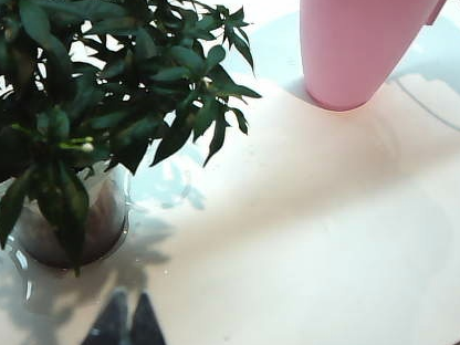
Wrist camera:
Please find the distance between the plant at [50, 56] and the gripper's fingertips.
Close to 126 mm.
